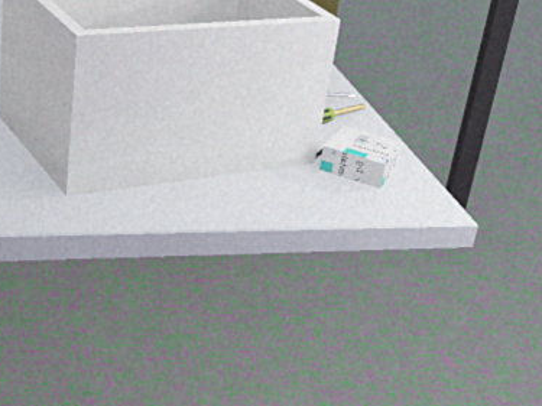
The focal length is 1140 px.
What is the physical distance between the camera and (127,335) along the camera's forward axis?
8.484 ft

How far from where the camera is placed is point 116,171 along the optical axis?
1.160 metres

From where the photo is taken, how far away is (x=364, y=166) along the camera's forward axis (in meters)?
1.260

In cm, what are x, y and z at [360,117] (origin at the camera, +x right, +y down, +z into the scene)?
(11.2, -10.7, 143.8)

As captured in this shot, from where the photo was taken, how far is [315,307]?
281.2 cm

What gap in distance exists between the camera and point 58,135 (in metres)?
1.139

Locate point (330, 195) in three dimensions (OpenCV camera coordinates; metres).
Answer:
(0.064, -0.008, 1.230)

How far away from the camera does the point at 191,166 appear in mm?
1208

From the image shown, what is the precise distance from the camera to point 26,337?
2524 mm

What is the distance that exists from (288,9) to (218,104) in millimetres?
163

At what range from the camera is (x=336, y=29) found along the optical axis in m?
1.224

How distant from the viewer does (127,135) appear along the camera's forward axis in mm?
1147

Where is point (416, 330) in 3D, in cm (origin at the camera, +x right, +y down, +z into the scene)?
(35.6, 31.0, 278.5)
